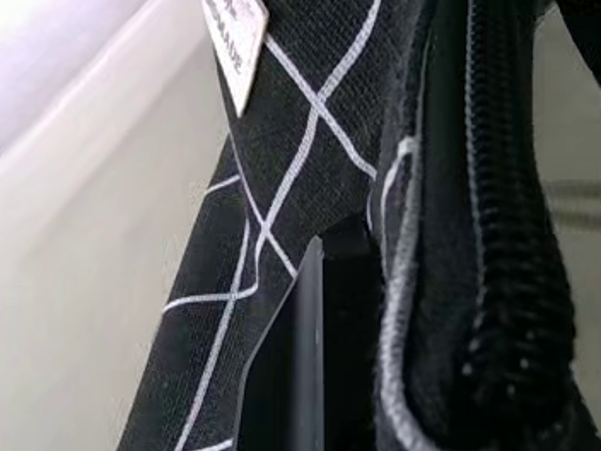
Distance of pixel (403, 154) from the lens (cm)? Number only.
6.6
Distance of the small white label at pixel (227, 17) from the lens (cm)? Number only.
12.3
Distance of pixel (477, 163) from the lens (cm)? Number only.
6.1
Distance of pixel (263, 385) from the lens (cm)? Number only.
7.1
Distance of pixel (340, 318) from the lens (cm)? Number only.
6.7
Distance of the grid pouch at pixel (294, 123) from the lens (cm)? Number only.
11.3
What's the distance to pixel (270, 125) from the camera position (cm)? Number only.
12.0
